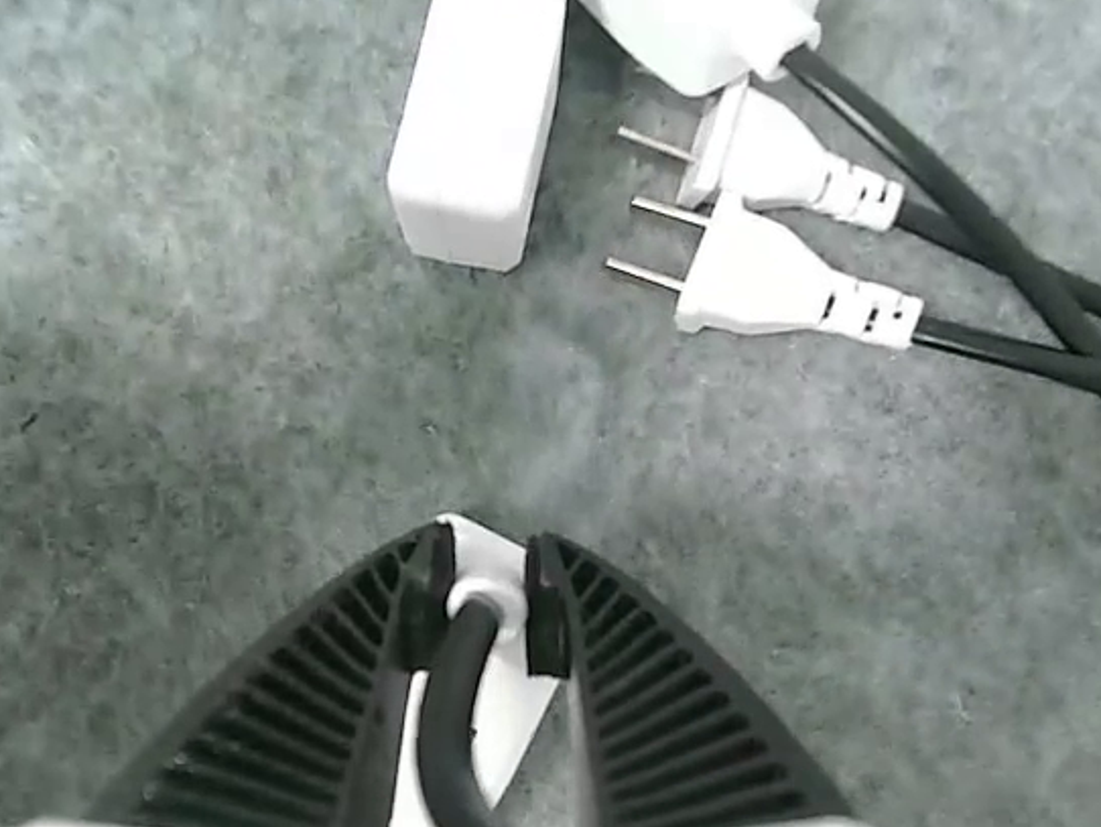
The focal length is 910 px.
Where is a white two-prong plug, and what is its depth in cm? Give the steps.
Location: (758, 153)
Endpoints: (756, 207), (769, 98)
Span in pixels = sqrt((769 - 756)**2 + (207 - 98)**2) = 110 px
Real span ~ 1.8 cm
Depth = focal length * real span / span in pixels = 910 * 1.8 / 110 = 14.9 cm
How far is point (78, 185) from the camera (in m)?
0.17
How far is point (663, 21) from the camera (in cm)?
14.8
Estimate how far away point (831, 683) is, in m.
0.16
